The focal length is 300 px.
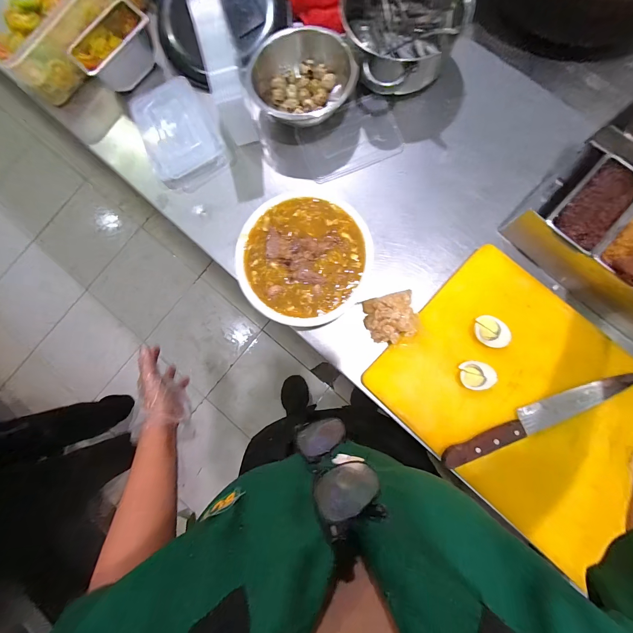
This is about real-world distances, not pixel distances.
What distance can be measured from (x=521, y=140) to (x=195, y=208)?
1.934ft

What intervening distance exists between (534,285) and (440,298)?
14.8cm

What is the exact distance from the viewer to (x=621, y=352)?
1.438 feet

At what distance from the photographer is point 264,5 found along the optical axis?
0.570m

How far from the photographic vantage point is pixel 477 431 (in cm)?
44.2

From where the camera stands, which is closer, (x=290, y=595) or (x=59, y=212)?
(x=290, y=595)

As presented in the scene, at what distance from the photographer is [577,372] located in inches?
17.64

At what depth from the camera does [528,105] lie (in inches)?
20.80

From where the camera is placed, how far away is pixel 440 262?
0.514 metres

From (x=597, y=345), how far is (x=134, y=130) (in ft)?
2.814

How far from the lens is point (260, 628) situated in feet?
0.442

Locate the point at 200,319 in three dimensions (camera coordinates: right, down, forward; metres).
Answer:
(-0.570, 0.016, 1.489)

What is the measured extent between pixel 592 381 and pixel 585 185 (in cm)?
28.1

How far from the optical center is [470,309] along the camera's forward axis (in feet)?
1.517

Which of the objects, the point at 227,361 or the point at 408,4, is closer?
the point at 408,4

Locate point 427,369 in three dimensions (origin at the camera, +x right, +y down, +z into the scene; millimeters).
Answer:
(169, 81, 462)

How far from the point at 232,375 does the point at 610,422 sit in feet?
4.296

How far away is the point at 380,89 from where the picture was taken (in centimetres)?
49.9

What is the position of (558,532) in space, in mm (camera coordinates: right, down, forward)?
(339, 303, 424)

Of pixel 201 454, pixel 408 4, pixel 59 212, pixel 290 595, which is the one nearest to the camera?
pixel 290 595

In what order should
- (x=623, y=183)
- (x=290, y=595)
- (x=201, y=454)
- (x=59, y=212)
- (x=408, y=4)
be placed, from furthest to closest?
(x=59, y=212), (x=201, y=454), (x=408, y=4), (x=623, y=183), (x=290, y=595)

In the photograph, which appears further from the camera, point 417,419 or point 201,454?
point 201,454

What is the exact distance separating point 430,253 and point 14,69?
0.785 m
